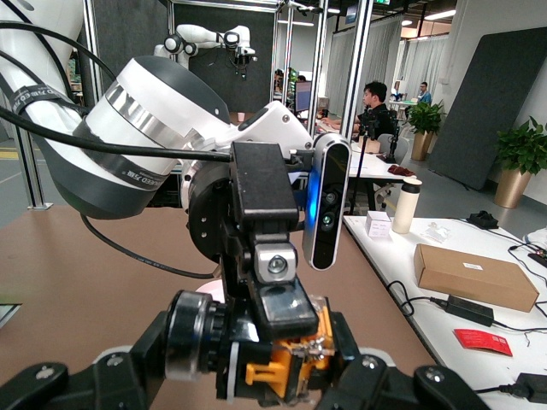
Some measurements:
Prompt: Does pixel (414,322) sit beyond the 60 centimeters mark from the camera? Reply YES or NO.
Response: YES.

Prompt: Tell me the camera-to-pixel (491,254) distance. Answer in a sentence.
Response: The estimated depth of pixel (491,254) from the camera is 118 centimeters.

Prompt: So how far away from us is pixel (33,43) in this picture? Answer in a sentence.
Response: In this image, the depth of pixel (33,43) is roughly 35 centimeters.

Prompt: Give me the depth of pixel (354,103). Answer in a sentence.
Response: From where the picture was taken, pixel (354,103) is about 123 centimeters away.

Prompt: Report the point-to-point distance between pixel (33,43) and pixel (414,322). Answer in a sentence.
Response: The direct distance between pixel (33,43) and pixel (414,322) works out to 90 centimeters.

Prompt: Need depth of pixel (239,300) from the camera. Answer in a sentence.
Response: From the viewpoint of this photo, pixel (239,300) is 14 centimeters away.

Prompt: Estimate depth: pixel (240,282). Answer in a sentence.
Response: Pixel (240,282) is at a depth of 16 centimeters.

